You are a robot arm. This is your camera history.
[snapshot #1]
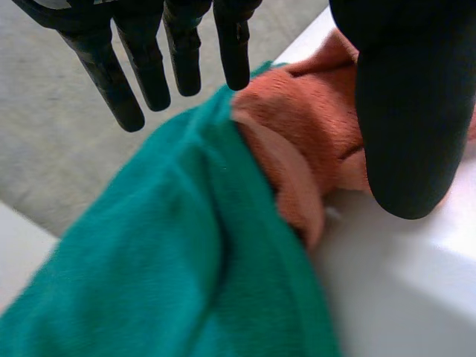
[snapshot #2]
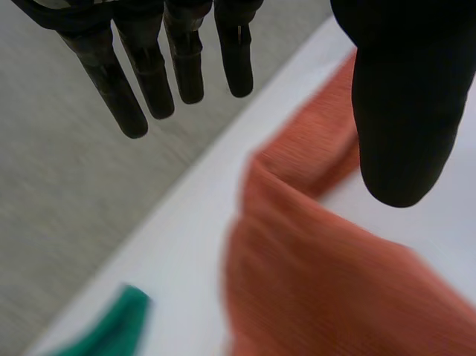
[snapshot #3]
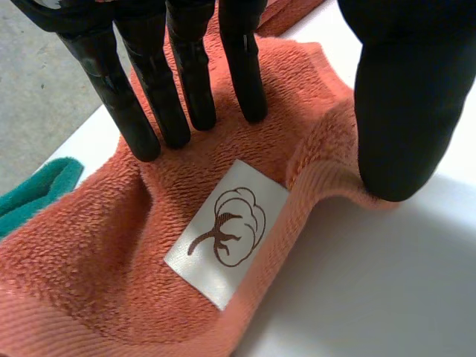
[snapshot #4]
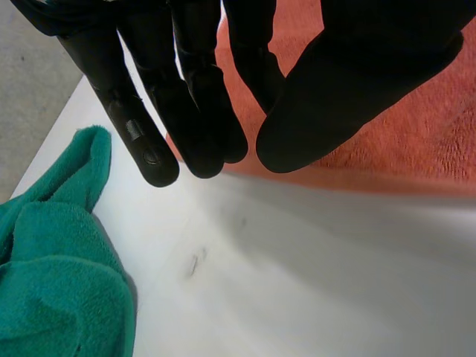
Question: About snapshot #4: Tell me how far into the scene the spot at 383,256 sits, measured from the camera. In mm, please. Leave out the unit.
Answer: 147

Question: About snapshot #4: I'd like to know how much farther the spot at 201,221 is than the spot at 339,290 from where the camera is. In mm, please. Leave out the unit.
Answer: 78

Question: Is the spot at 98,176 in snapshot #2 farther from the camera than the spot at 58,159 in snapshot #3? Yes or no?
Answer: yes

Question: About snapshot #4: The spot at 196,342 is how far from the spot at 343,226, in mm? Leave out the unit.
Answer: 123

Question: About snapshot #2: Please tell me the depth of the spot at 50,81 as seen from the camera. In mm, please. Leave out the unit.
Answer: 583

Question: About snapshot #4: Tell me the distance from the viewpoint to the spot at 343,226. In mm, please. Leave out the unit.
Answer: 164

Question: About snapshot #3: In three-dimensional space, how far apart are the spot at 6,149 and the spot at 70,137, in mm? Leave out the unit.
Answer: 115

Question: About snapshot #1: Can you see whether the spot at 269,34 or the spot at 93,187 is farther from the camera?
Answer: spot at 269,34

